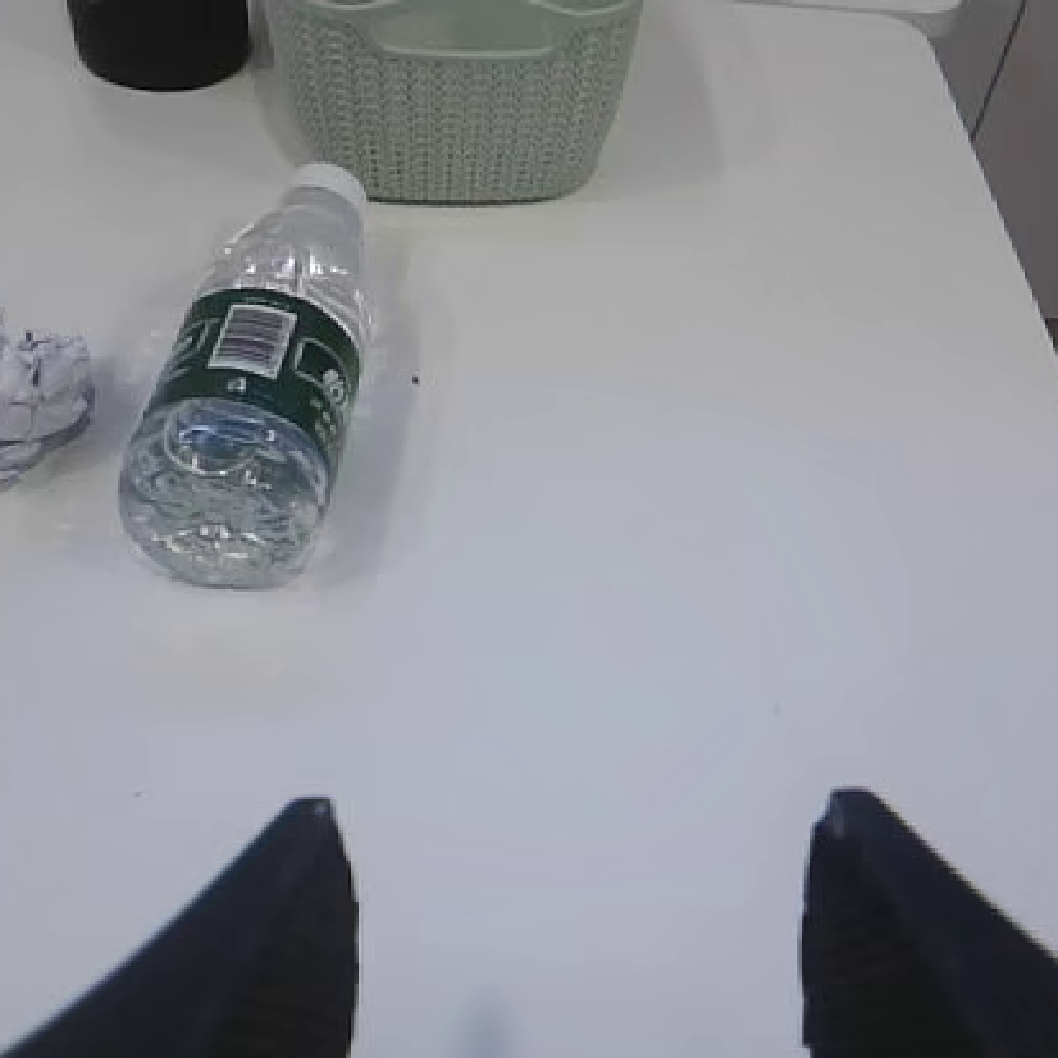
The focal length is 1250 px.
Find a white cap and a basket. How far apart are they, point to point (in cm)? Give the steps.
White cap: at (329, 178), depth ≈ 47.7 cm
Basket: at (447, 101), depth ≈ 49.4 cm
Gap across the image ≈ 5.5 cm
Depth gap = 49.4 - 47.7 = 1.7 cm
Distance = sqrt(gap across the image^2 + depth gap^2) = sqrt(5.5^2 + 1.7^2) = 5.8 cm
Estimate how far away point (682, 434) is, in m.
0.473
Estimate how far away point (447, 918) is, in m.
0.345
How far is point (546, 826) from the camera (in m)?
0.365
